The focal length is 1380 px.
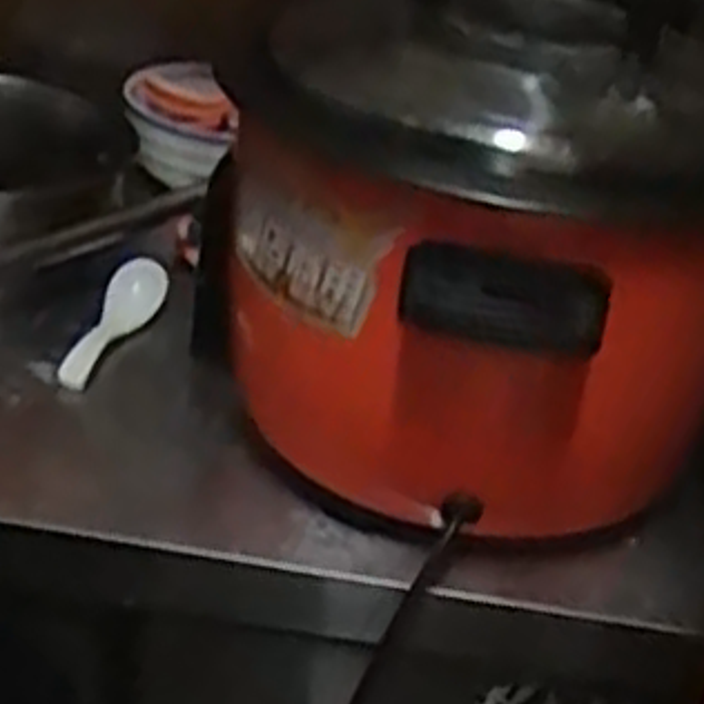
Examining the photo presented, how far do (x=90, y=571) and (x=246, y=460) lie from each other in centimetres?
12.2

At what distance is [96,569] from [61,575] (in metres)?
0.020

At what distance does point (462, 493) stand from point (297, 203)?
181mm

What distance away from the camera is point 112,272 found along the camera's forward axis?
0.984 metres

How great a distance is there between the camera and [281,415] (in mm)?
822

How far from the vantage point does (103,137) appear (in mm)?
1065

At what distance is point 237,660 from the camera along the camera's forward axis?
0.806 meters

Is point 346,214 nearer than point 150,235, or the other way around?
point 346,214

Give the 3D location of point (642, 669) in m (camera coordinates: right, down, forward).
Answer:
(0.166, 0.181, 0.770)

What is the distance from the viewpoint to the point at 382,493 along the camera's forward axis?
2.560 feet

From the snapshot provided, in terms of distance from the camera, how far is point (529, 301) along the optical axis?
2.124 feet

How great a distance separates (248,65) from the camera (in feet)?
2.460

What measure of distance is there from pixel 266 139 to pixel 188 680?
321 mm

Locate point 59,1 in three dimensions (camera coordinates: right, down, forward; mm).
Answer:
(-258, -308, 1265)

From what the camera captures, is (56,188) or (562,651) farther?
(56,188)

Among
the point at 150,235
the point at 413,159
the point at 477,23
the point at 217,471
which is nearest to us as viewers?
the point at 413,159

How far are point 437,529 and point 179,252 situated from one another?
13.52 inches

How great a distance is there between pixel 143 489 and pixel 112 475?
0.071 ft

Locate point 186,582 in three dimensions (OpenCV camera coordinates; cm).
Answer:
(-9.2, 12.8, 76.6)

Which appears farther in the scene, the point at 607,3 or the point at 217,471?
the point at 217,471

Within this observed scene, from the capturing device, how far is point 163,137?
109.4 centimetres

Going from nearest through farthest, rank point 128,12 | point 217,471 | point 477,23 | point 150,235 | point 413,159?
1. point 413,159
2. point 477,23
3. point 217,471
4. point 150,235
5. point 128,12

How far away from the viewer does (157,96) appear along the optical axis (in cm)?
113.7
